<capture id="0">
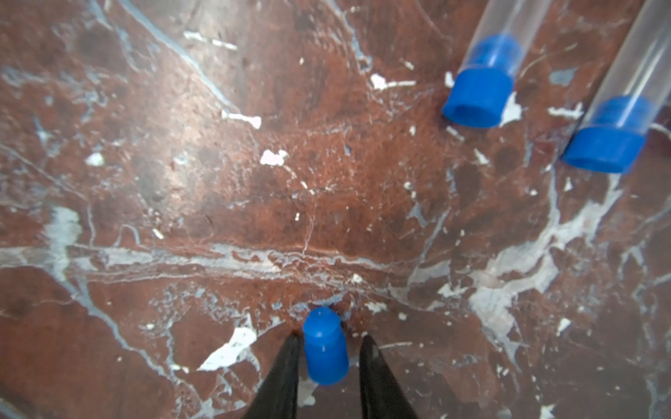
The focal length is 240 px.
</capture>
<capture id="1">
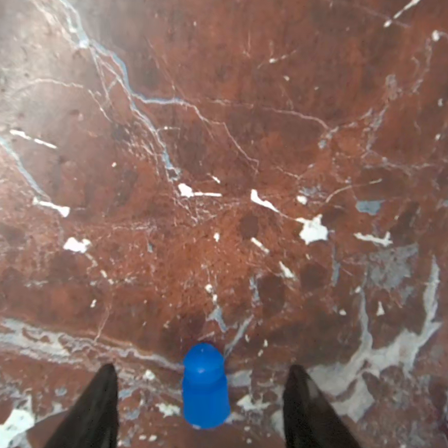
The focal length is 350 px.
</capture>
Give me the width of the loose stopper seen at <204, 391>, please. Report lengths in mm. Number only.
16
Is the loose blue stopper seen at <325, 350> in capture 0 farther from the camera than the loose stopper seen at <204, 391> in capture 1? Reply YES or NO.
NO
